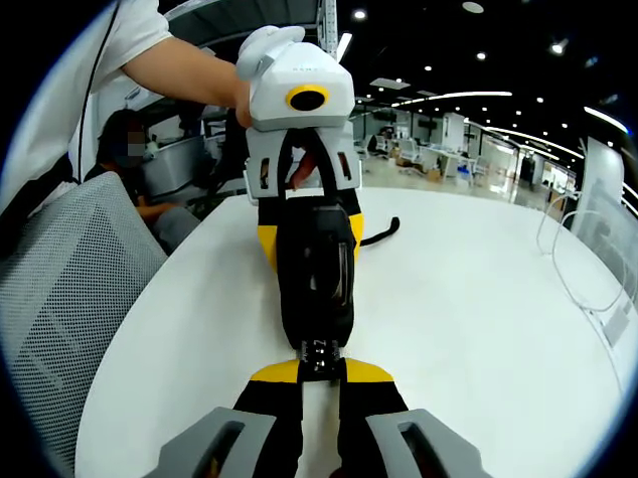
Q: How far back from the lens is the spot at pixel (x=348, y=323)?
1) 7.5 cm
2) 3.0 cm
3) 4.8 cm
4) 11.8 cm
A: 4) 11.8 cm
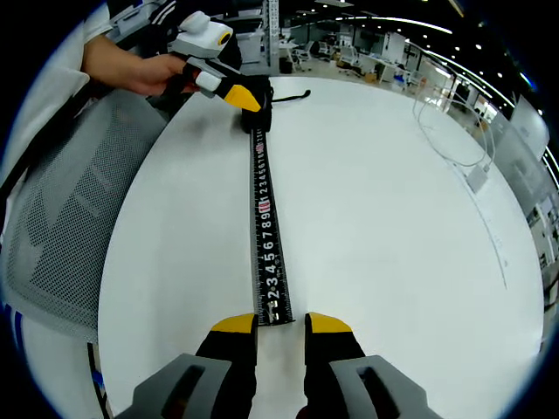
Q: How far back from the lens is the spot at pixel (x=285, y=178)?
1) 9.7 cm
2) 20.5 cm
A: 2) 20.5 cm
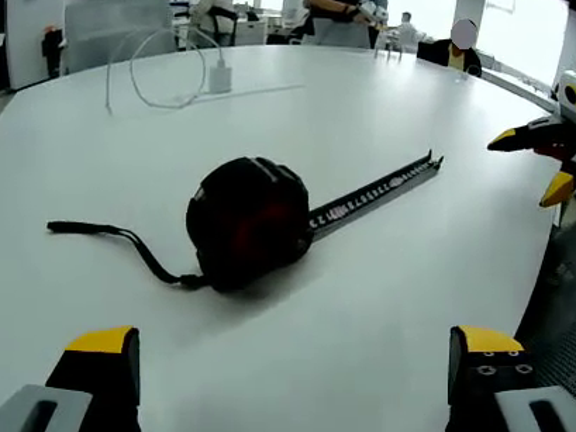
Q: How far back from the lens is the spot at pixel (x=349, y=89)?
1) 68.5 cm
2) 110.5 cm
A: 1) 68.5 cm
